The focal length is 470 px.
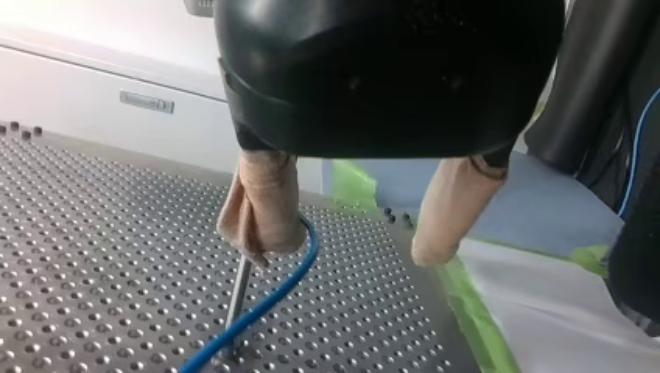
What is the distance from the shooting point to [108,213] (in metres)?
0.47

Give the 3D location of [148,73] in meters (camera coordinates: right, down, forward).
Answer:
(-0.416, -0.285, 1.059)

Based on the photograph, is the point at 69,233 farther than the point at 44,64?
No

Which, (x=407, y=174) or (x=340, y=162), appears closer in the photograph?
(x=340, y=162)

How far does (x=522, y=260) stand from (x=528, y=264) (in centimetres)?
1.2

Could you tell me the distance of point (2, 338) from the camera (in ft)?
0.92

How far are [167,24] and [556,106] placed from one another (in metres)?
0.99

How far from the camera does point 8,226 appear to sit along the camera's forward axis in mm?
396

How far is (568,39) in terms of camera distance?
1.22 metres

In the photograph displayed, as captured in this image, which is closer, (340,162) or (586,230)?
(340,162)

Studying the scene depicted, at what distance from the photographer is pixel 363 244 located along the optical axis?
0.56 meters

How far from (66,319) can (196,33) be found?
3.332ft

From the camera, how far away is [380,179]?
2.788ft

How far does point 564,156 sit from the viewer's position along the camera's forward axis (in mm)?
1178

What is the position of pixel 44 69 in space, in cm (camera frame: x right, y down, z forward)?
(-62.0, -28.2, 100.9)

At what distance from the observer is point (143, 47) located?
117.4cm

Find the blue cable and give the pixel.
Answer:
[265,303]

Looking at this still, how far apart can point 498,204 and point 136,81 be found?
0.81 m

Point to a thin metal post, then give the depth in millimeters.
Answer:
(238, 292), 303 millimeters
